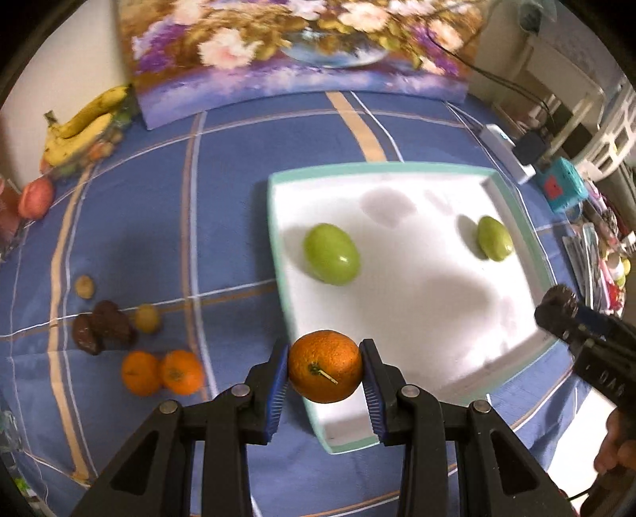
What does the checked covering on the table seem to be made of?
Woven fabric
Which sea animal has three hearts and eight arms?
An octopus
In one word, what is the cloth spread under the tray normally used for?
Covering
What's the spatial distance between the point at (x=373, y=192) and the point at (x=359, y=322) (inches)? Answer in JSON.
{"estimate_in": 5.3}
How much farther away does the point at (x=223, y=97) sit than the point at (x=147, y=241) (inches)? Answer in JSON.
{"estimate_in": 2.6}
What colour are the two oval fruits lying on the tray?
Green
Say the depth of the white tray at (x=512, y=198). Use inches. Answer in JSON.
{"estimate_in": 9.2}
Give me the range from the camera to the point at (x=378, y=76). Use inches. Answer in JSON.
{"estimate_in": 11.5}
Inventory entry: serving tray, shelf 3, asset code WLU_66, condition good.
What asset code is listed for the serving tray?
WLU_66
